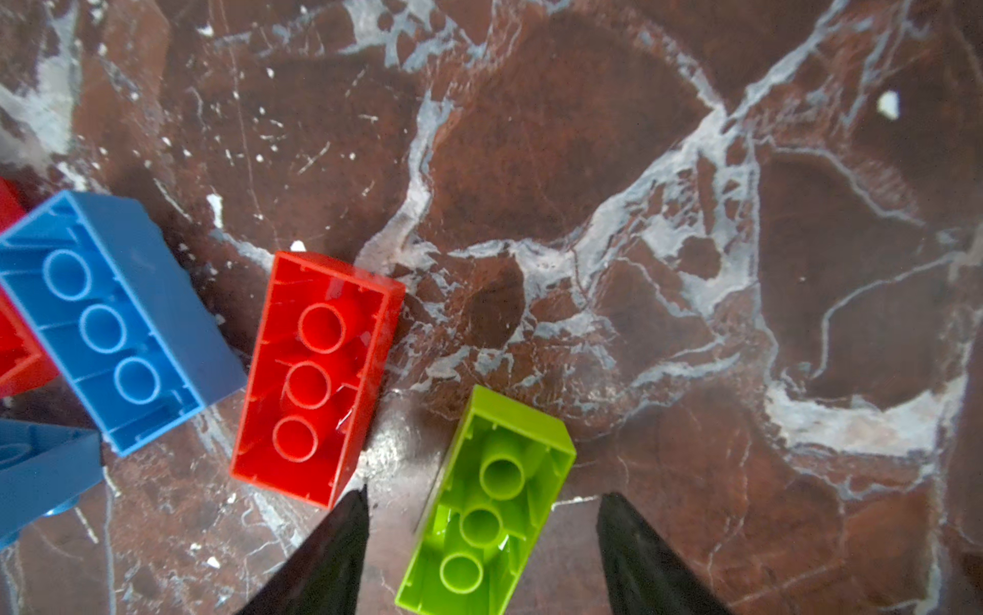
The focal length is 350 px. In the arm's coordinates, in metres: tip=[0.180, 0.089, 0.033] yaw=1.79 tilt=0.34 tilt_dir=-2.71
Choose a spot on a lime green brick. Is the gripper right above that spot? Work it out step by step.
Lime green brick: pixel (494, 468)
Going straight down, the gripper lands at: (476, 491)
Error right in the image ≈ 0.005 m
Error up in the image ≈ 0.005 m
Image right, in the arm's axes = (cos(yaw), sin(yaw)) = (cos(1.79), sin(1.79)) = (-0.217, 0.976)
Image up, in the arm's axes = (-sin(yaw), cos(yaw)) = (-0.976, -0.217)
Move = error right × image right + error up × image up = 0.005 × (-0.217, 0.976) + 0.005 × (-0.976, -0.217) = (-0.006, 0.004) m
Target = tip + move = (0.180, 0.089) + (-0.006, 0.004) = (0.174, 0.093) m
Distance to move = √((-0.006)² + 0.004²) = 0.007 m
Lined up (within 0.02 m)? 0.007 < 0.02, so yes
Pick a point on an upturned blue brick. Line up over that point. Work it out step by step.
Upturned blue brick: pixel (114, 324)
Going straight down, the gripper lands at: (476, 491)
Error right in the image ≈ -0.106 m
Error up in the image ≈ 0.046 m
Image right, in the arm's axes = (cos(yaw), sin(yaw)) = (cos(1.79), sin(1.79)) = (-0.217, 0.976)
Image up, in the arm's axes = (-sin(yaw), cos(yaw)) = (-0.976, -0.217)
Move = error right × image right + error up × image up = -0.106 × (-0.217, 0.976) + 0.046 × (-0.976, -0.217) = (-0.022, -0.113) m
Target = tip + move = (0.180, 0.089) + (-0.022, -0.113) = (0.158, -0.024) m
Distance to move = √((-0.022)² + (-0.113)²) = 0.115 m
Lined up already (within 0.02 m)? 0.115 ≥ 0.02, so no
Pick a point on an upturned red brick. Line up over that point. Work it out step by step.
Upturned red brick: pixel (319, 373)
Going straight down, the gripper lands at: (476, 491)
Error right in the image ≈ -0.046 m
Error up in the image ≈ 0.032 m
Image right, in the arm's axes = (cos(yaw), sin(yaw)) = (cos(1.79), sin(1.79)) = (-0.217, 0.976)
Image up, in the arm's axes = (-sin(yaw), cos(yaw)) = (-0.976, -0.217)
Move = error right × image right + error up × image up = -0.046 × (-0.217, 0.976) + 0.032 × (-0.976, -0.217) = (-0.021, -0.052) m
Target = tip + move = (0.180, 0.089) + (-0.021, -0.052) = (0.159, 0.037) m
Distance to move = √((-0.021)² + (-0.052)²) = 0.056 m
Lined up already (within 0.02 m)? 0.056 ≥ 0.02, so no
